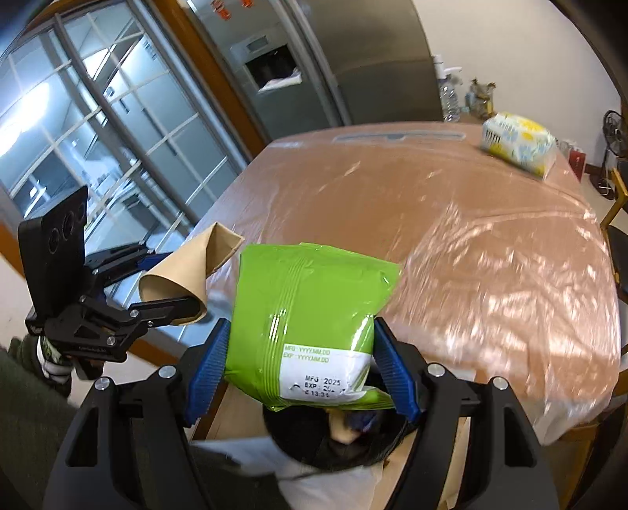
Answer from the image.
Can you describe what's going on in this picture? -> A gripper holds a packet above a bin beside a plastic-covered table, while a second gripper on the left holds a rolled paper cone.
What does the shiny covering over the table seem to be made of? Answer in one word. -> Plastic
How far into the scene is the spot at [185, 105], counting from the camera? Measure in centimeters. -> Approximately 90.6 centimetres.
Is the green snack bag at [310, 310] in front of the table at [451, 220], as seen from the camera? (yes/no) -> Yes.
I need the actual distance from the table at [451, 220] to the spot at [326, 211], not the on-screen one. Measure in centimeters. -> Approximately 16.6 centimetres.
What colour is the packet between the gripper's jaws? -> It is bright green with a white label.
